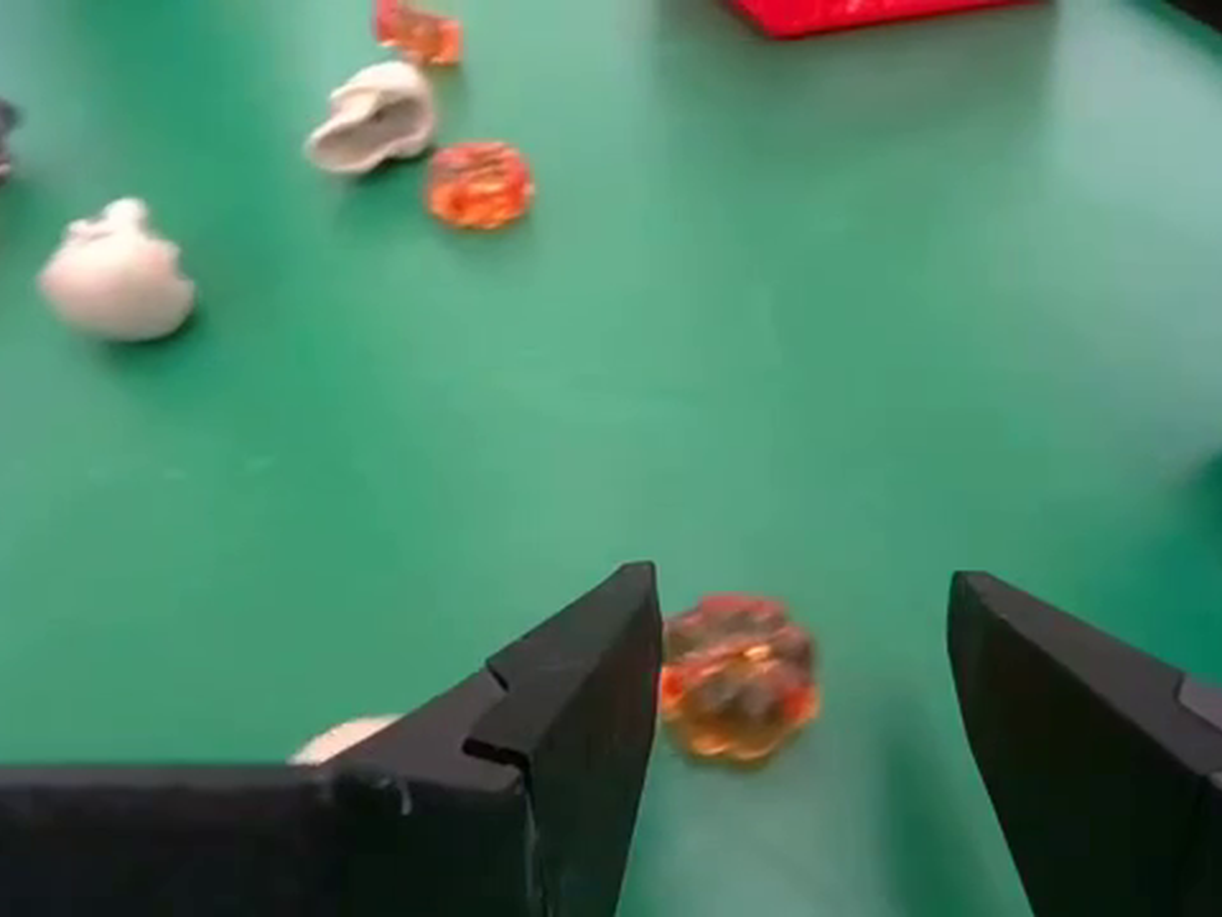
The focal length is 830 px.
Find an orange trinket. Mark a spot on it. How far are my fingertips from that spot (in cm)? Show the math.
Where the fingertips would meet: at (812, 602), depth ≈ 10.9 cm
Orange trinket: at (737, 676), depth ≈ 11.4 cm
Forward = object depth - fingertip depth = 11.4 - 10.9 = 0.5 cm
Right of the fingertips ≈ -1.0 cm
Down from the fingertips ≈ 1.1 cm
Straight-line distance = √(forward² + right² + down²) = √(0.5² + (-1.0)² + 1.1²) = 1.6 cm
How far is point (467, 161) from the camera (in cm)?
19.3
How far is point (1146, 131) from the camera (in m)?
0.244
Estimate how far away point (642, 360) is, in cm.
17.1
